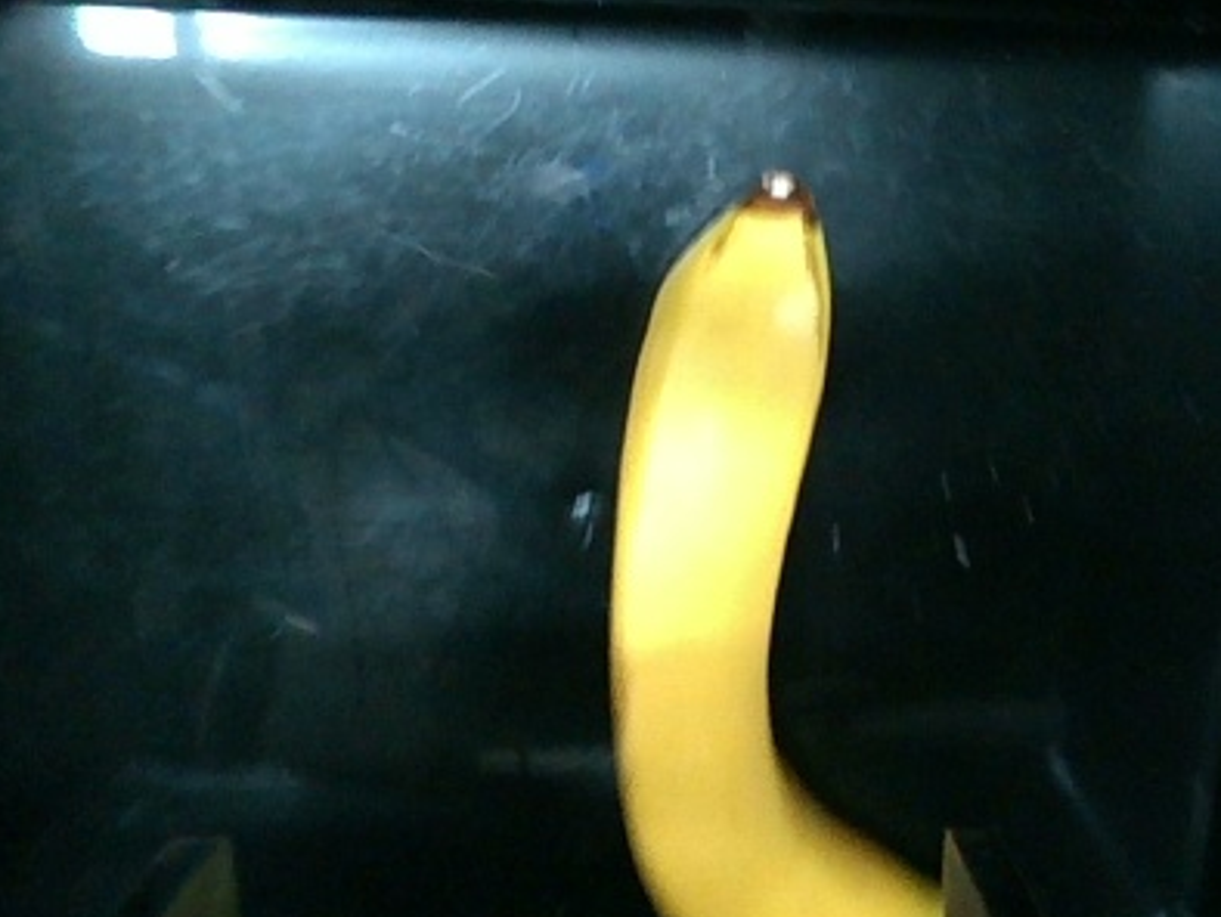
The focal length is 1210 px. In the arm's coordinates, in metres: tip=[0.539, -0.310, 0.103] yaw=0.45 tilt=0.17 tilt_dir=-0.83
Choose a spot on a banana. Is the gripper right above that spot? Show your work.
Banana: pixel (726, 583)
Where the gripper would land: (601, 638)
Offset right in the image: about 0.024 m
Offset up in the image: about 0.012 m
Image right, in the arm's axes = (cos(yaw), sin(yaw)) = (cos(0.45), sin(0.45)) = (0.900, 0.435)
Image up, in the arm's axes = (-sin(yaw), cos(yaw)) = (-0.435, 0.900)
Move = offset right * image right + offset up * image up = 0.024 * (0.900, 0.435) + 0.012 * (-0.435, 0.900) = (0.016, 0.021) m
New position = tip + move = (0.539, -0.310) + (0.016, 0.021) = (0.555, -0.289) m
Length of the move = sqrt(0.016^2 + 0.021^2) = 0.026 m
Lined up (within 0.02 m)? 0.026 >= 0.02, so no
